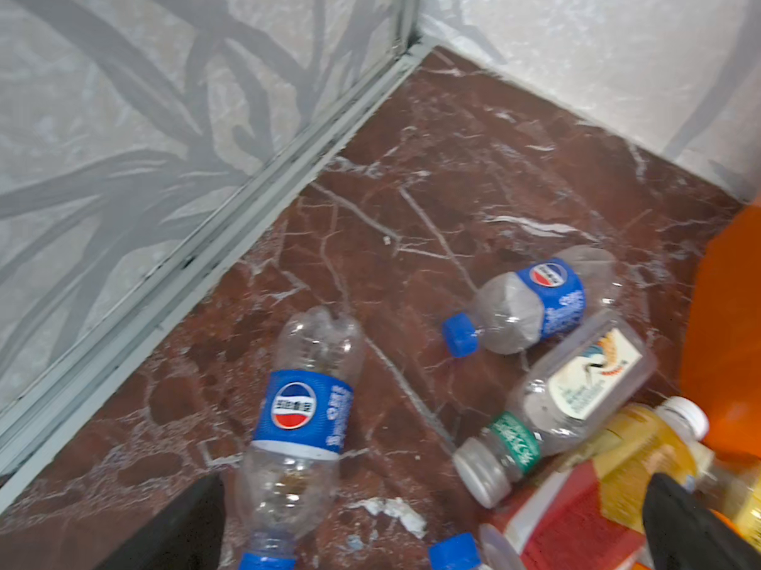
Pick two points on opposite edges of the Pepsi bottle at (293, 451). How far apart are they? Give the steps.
Actual size ≈ 5.4 cm
Edges: (250, 442), (338, 462)
Size in the image = √((338 − 250)² + (462 − 442)²) = 90 px
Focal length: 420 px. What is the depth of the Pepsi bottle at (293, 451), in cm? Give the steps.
Distance from the camera = focal length × actual size / size in the image = 420 × 5.4 / 90 = 25.2 cm
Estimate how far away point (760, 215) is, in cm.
38.3
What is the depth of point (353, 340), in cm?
30.6
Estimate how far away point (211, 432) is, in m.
0.30
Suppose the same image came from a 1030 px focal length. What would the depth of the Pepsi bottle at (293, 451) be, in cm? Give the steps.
Distance from the camera = focal length × actual size / size in the image = 1030 × 5.4 / 90 = 61.8 cm
